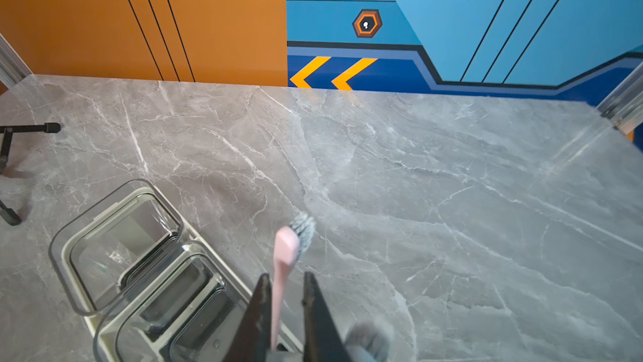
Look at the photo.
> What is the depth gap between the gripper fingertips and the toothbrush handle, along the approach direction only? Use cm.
Estimated 0.8 cm.
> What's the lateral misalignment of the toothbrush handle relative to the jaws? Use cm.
Estimate: 0.2 cm left.
